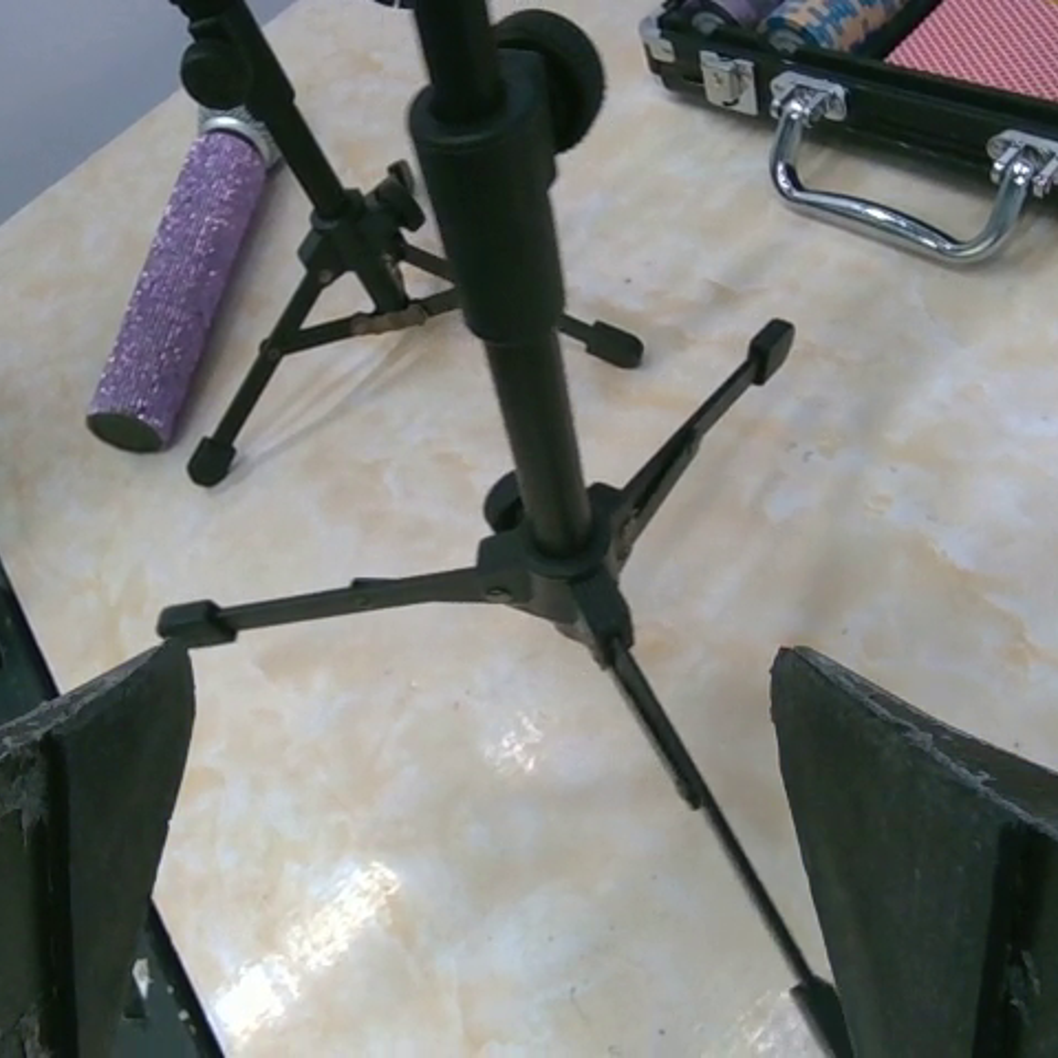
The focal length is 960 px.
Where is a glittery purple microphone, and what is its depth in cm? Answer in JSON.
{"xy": [146, 380], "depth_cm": 42.8}
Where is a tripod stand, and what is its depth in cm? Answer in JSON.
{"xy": [353, 243], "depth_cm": 37.6}
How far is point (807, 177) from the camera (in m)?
0.40
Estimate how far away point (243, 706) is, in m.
0.35
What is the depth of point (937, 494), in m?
0.30
